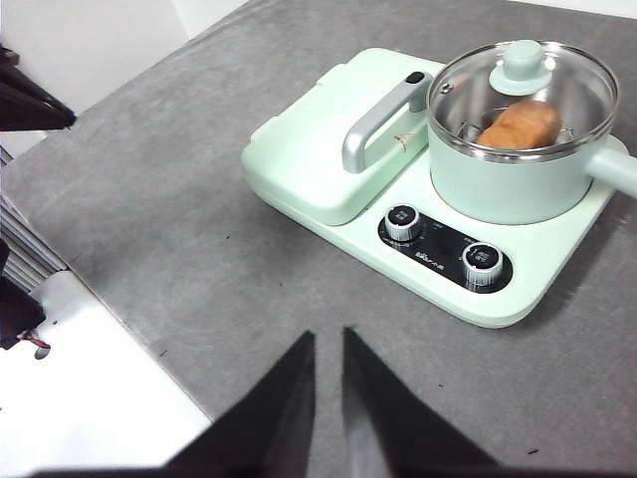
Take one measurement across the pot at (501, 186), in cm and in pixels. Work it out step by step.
True size ~ 16.9 cm
Edges: (503, 43), (546, 219)
Size in the image = sqrt((546 - 503)**2 + (219 - 43)**2) = 181 px
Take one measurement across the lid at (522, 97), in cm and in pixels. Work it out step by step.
True size ~ 10.4 cm
Edges: (520, 40), (525, 160)
Size in the image = sqrt((525 - 520)**2 + (160 - 40)**2) = 120 px
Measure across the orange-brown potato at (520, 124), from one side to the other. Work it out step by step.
True size ~ 6.1 cm
Edges: (493, 124), (561, 124)
Size in the image = 561 - 493 = 68 px
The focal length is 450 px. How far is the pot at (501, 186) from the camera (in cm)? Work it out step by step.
Distance = focal length * true size / size in the image = 450 * 16.9 / 181 = 42.0 cm
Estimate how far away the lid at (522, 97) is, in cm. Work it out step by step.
Distance = focal length * true size / size in the image = 450 * 10.4 / 120 = 39.0 cm
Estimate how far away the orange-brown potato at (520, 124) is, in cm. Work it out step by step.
Distance = focal length * true size / size in the image = 450 * 6.1 / 68 = 40.4 cm
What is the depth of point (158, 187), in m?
0.658
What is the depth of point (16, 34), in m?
1.251
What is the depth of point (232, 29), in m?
0.925
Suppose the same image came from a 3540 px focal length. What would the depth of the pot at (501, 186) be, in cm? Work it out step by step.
Distance = focal length * true size / size in the image = 3540 * 16.9 / 181 = 330.5 cm
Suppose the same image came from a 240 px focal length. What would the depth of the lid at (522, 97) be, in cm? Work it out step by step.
Distance = focal length * true size / size in the image = 240 * 10.4 / 120 = 20.8 cm
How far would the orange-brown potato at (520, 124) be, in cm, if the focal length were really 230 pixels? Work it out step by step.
Distance = focal length * true size / size in the image = 230 * 6.1 / 68 = 20.6 cm
